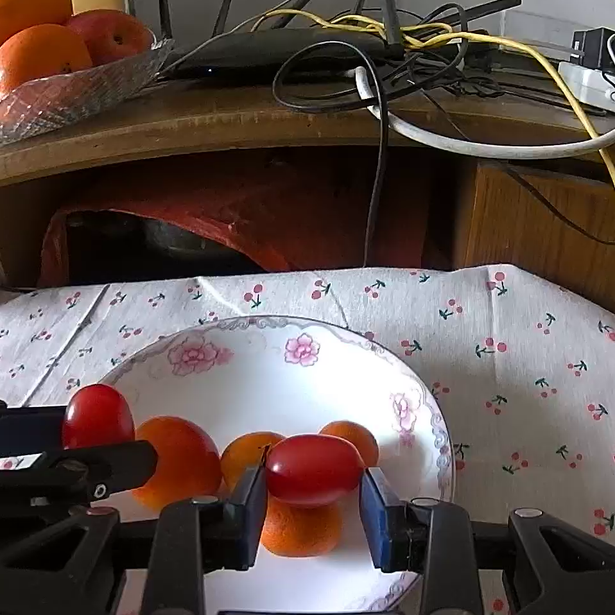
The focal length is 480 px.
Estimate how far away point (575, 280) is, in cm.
27.7
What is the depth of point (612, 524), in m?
0.182
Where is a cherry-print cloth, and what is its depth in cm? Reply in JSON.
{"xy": [558, 404], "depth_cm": 23.6}
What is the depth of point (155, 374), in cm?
25.0
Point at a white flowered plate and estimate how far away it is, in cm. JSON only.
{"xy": [283, 375], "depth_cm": 25.6}
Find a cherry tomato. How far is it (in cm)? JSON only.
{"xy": [312, 470], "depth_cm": 14.1}
